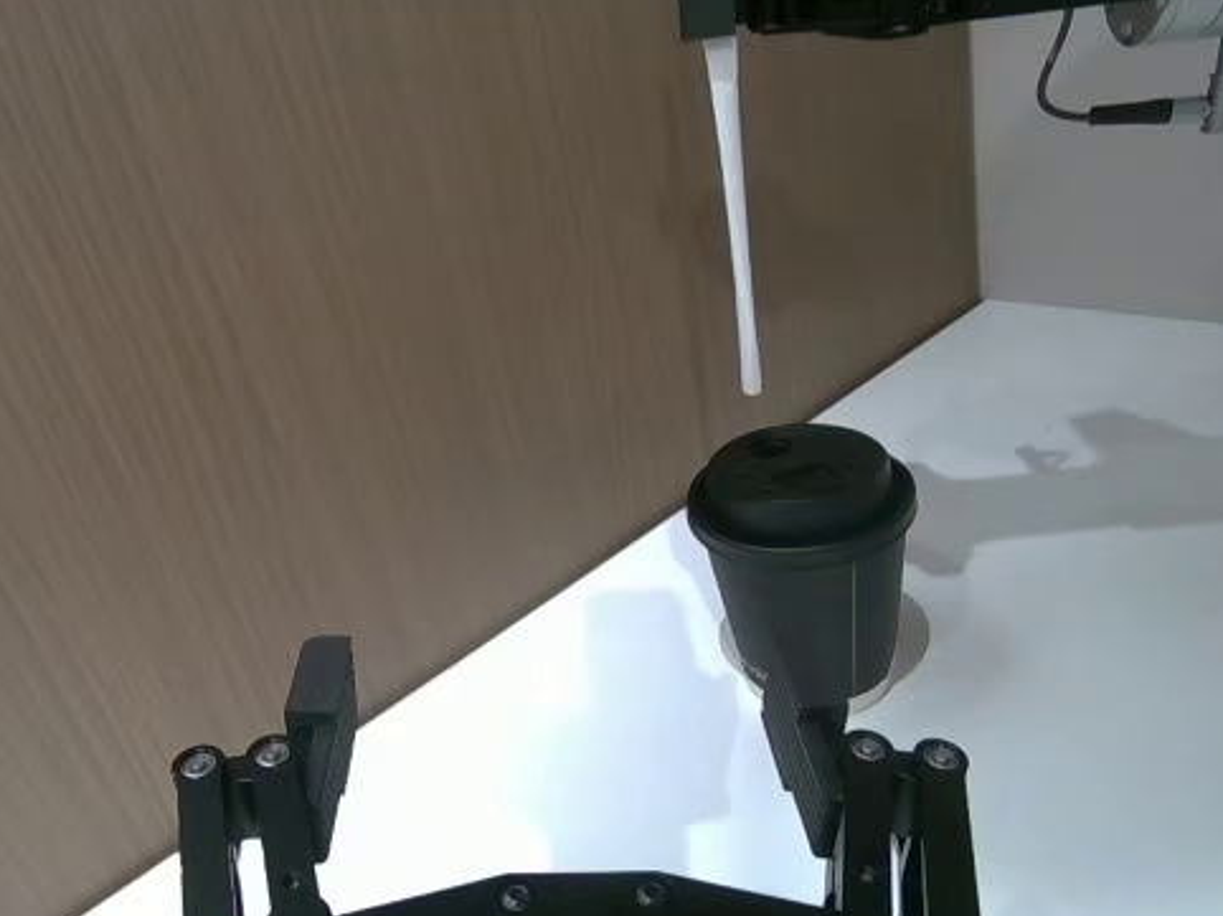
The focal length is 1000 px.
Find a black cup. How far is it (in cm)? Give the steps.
Location: (800, 511)
Edges: (714, 565), (902, 565)
Span in the image = 902 - 714 = 188 px
Physical span: about 7.1 cm
Distance from the camera = focal length * physical span / span in the image = 1000 * 7.1 / 188 = 37.8 cm
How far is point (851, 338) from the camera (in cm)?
68.4
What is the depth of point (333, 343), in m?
0.435
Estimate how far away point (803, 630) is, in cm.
39.2
